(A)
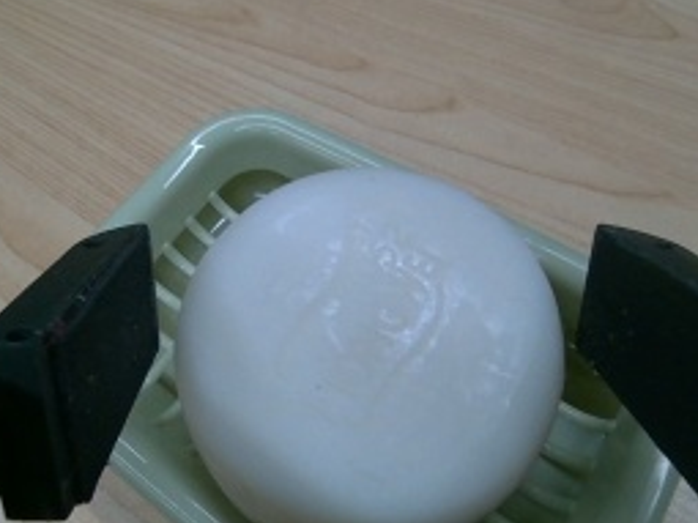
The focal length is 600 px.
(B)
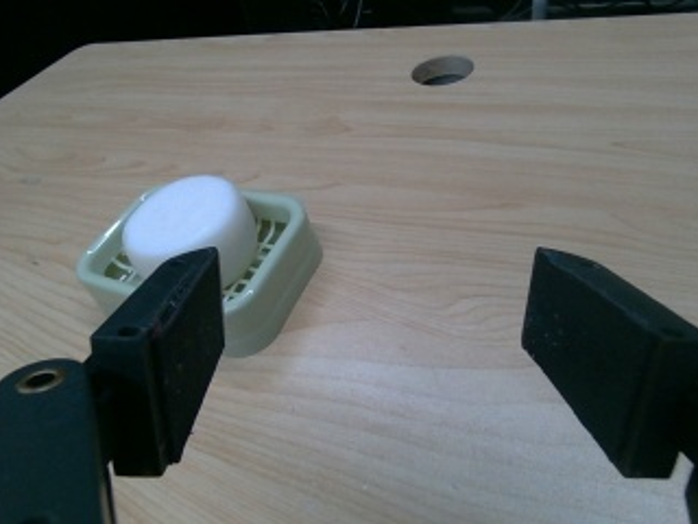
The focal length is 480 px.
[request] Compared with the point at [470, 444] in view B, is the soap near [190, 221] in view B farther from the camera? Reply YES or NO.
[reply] YES
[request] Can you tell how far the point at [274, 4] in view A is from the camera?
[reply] 8.4 inches or so.
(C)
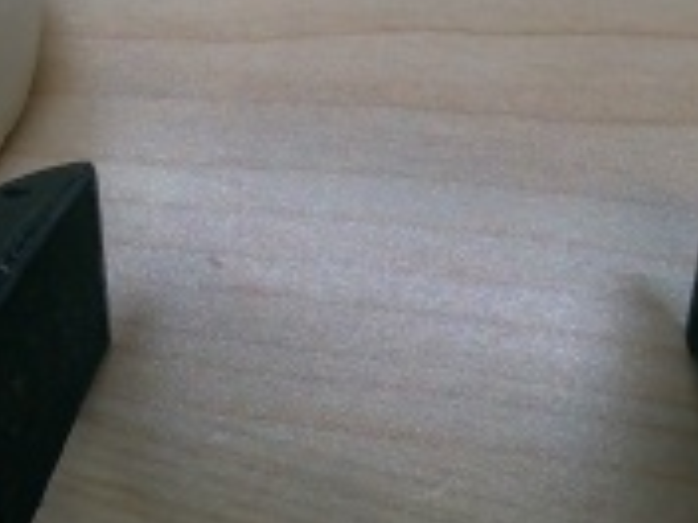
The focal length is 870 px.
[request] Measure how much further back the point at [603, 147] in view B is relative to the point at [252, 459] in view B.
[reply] Depth difference is 3.4 inches.
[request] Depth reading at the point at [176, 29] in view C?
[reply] Around 4.9 inches.
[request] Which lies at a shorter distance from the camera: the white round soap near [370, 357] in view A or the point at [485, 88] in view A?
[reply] It's the white round soap near [370, 357] in view A.
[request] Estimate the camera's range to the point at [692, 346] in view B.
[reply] It's roughly 2.6 inches from the lens.
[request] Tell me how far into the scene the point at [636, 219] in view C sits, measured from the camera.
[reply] Roughly 4.5 inches.
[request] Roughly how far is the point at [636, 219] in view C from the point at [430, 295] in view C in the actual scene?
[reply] I get 1.2 inches.
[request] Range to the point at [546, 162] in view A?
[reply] Roughly 6.8 inches from the viewpoint.
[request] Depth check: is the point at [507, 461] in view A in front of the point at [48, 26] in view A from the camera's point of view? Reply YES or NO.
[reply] YES
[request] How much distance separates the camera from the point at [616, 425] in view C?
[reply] Somewhere near 4.1 inches.
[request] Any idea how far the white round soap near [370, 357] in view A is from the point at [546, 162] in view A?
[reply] About 4.1 inches.
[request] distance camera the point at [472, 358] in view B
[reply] About 8.2 inches from the camera.
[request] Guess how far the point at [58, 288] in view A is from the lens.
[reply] Maybe 2.9 inches.
